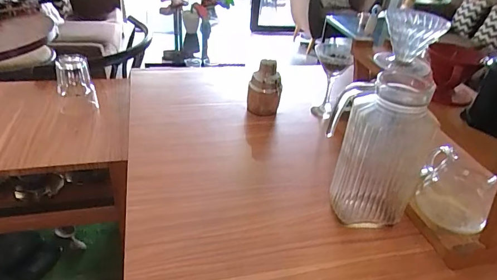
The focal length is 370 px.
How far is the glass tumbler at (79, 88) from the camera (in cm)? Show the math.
Endpoints: (67, 54), (78, 114)
Physical span ≈ 14.8 cm
Span in the image = √((78 − 67)² + (114 − 54)²) = 61 px
Depth = focal length × physical span / span in the image = 370 × 14.8 / 61 = 89.8 cm
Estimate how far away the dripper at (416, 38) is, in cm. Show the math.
Endpoints: (385, 12), (449, 29)
Physical span ≈ 12.4 cm
Span in the image = √((449 − 385)² + (29 − 12)²) = 66 px
Depth = focal length × physical span / span in the image = 370 × 12.4 / 66 = 69.5 cm
